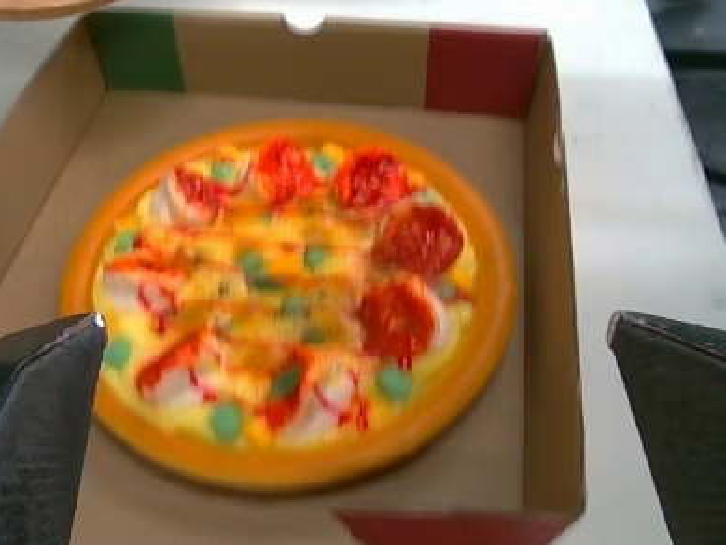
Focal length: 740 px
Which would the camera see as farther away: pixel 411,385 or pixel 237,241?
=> pixel 237,241
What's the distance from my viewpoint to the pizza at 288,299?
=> roughly 27.1 centimeters
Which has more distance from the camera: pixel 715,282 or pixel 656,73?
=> pixel 656,73
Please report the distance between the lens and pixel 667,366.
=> roughly 9.1 centimeters
